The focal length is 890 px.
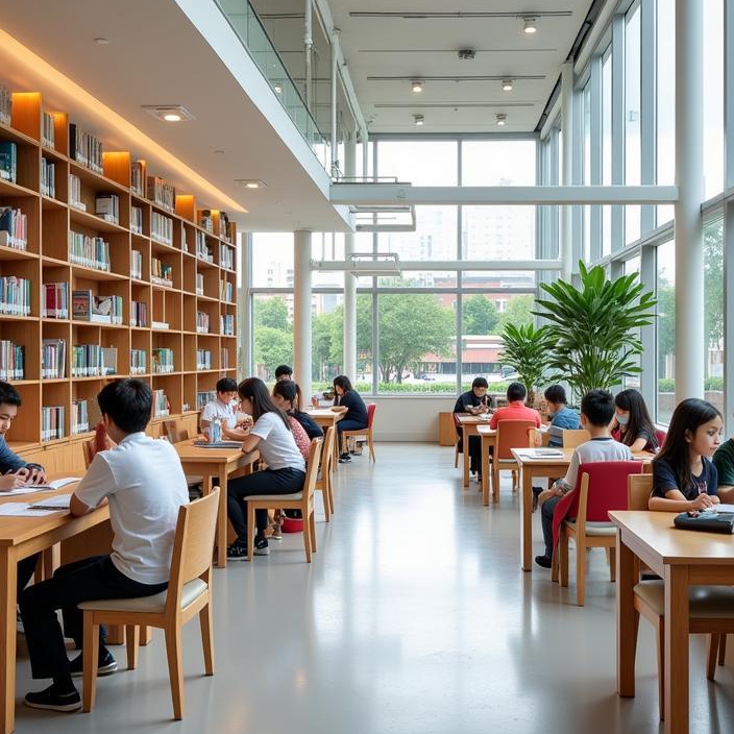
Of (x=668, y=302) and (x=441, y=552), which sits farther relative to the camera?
(x=668, y=302)

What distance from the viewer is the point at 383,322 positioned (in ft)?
49.9

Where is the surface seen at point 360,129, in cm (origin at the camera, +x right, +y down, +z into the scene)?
(-10, -376, 1395)

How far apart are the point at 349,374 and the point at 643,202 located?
8.18 m

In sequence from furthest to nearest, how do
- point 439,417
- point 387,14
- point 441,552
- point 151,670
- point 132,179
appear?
point 439,417 → point 387,14 → point 132,179 → point 441,552 → point 151,670

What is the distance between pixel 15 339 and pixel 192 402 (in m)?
3.66

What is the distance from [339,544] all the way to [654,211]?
4.36 metres

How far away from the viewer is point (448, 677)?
3.83 m

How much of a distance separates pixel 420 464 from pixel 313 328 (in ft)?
14.1

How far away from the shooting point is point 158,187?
8.60 metres

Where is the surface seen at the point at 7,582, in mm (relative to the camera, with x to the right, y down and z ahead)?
(-1264, 757, 3233)

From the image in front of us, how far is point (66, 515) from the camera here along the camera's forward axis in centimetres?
357

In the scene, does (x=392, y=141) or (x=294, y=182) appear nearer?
(x=294, y=182)

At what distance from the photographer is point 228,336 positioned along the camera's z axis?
11055mm

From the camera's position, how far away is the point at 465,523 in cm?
734

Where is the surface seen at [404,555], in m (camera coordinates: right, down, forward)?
(0.26, 1.28, 6.13)

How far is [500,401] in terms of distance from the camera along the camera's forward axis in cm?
1236

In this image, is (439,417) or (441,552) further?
(439,417)

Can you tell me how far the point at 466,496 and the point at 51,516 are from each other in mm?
5766

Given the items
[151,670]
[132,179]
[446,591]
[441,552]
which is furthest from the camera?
[132,179]

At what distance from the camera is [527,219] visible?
594 inches

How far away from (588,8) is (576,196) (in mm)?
3228

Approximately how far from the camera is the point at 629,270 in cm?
963
